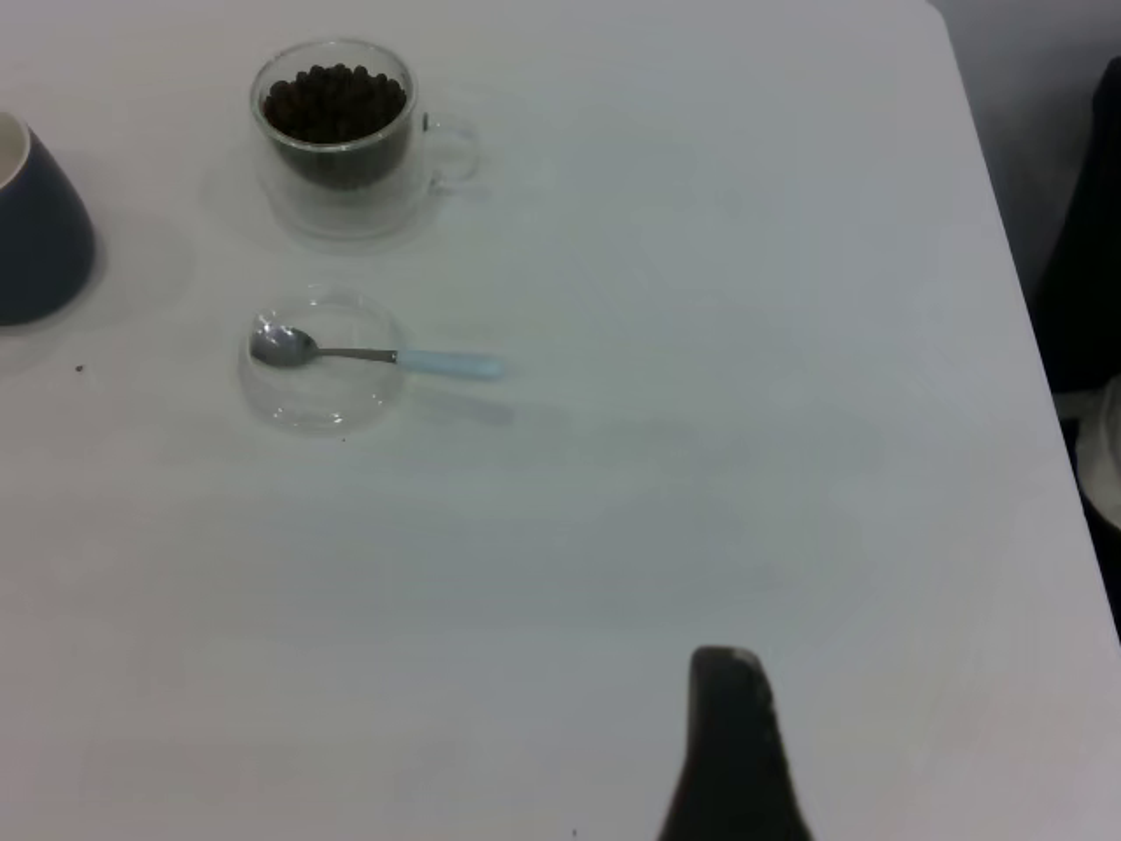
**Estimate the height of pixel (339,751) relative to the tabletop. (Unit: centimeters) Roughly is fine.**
0 centimetres

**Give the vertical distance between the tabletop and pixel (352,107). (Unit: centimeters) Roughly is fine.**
6 centimetres

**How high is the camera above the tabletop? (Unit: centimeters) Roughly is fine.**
47 centimetres

